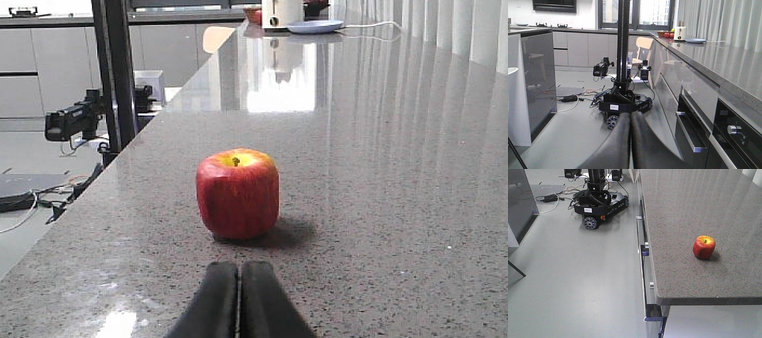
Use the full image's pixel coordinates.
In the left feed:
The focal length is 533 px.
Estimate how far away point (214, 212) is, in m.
0.42
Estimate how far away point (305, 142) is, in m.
0.70
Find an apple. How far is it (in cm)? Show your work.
Pixel: (237, 193)
Edge pixels: (237, 148), (237, 240)
Span in the image = 240 − 148 = 92 px
Real span ≈ 7.6 cm
Depth = focal length × real span / span in the image = 533 × 7.6 / 92 = 44.0 cm
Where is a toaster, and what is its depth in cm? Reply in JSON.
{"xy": [283, 6], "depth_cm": 216.5}
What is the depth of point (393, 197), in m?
0.51
